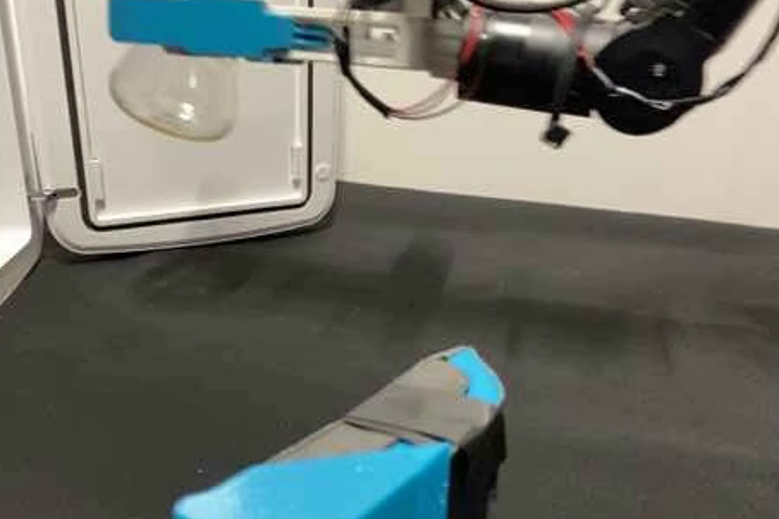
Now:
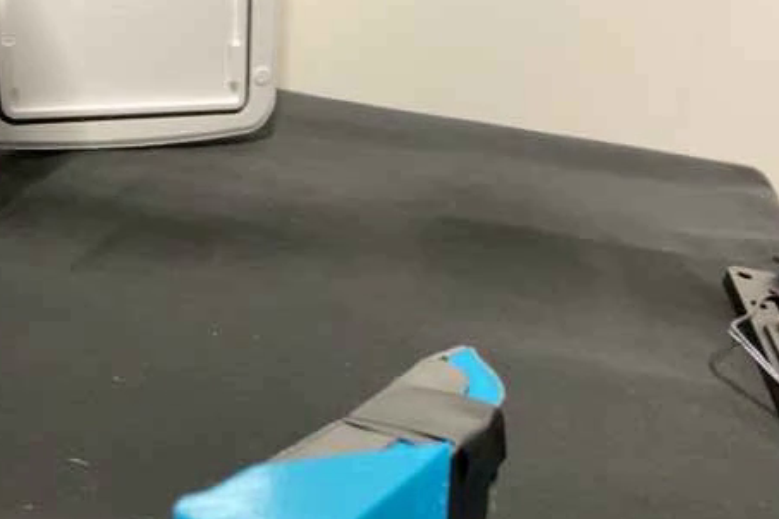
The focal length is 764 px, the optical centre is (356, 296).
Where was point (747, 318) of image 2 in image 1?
out of view
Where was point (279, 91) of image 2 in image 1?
[339, 184]
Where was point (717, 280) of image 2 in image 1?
out of view
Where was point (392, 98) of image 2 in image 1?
[447, 184]
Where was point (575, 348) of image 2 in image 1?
[641, 428]
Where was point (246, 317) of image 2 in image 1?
[317, 406]
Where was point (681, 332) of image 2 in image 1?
[750, 408]
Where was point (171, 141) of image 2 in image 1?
[240, 237]
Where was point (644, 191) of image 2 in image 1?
[703, 264]
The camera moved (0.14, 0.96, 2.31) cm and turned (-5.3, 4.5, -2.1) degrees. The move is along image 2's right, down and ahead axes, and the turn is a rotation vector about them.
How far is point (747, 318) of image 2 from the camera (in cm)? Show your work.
Match in image 1: out of view, so can't triangulate
Depth by eye ≈ 48.3 cm
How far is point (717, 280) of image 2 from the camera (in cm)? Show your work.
Match in image 1: out of view, so can't triangulate
Depth by eye ≈ 54.7 cm
